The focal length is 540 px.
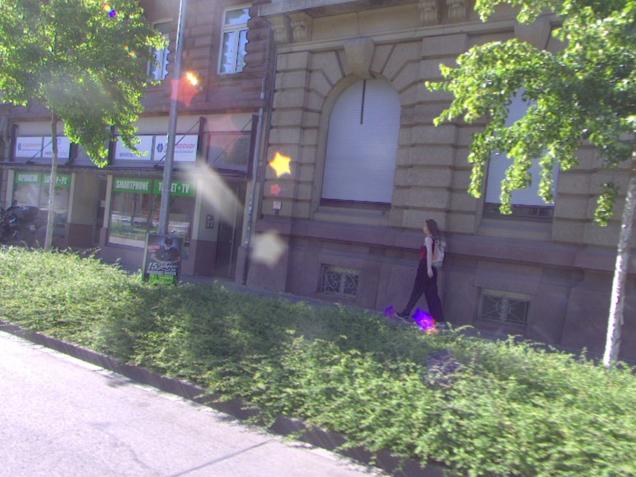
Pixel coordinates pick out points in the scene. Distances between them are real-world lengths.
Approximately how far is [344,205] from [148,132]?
270 inches

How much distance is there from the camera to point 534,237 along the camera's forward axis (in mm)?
9747

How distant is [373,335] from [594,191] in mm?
5324

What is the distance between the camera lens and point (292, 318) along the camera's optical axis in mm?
6597

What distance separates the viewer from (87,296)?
23.7ft

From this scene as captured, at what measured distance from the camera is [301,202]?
12.6 meters

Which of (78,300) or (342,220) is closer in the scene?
(78,300)

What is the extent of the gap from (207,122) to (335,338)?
405 inches

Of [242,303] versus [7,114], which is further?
[7,114]

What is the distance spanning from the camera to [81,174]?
17.5 metres

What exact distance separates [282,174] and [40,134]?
10962 mm

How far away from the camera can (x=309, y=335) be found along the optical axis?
19.0 feet

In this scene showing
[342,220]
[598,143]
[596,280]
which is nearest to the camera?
[598,143]

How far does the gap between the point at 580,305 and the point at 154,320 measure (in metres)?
6.89

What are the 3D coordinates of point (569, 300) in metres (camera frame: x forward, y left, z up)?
(9.16, -4.36, -1.03)

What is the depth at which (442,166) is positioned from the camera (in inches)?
416

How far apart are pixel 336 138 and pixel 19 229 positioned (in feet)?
36.6

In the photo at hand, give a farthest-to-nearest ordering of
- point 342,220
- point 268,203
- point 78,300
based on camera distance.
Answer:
point 268,203
point 342,220
point 78,300

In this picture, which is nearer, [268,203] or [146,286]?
[146,286]

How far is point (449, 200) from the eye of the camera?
10482 millimetres

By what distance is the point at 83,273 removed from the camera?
27.0 feet

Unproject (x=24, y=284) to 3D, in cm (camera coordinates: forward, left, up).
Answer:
(785, 426, -64)

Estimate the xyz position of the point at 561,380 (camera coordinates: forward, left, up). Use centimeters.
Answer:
(491, -227, -128)
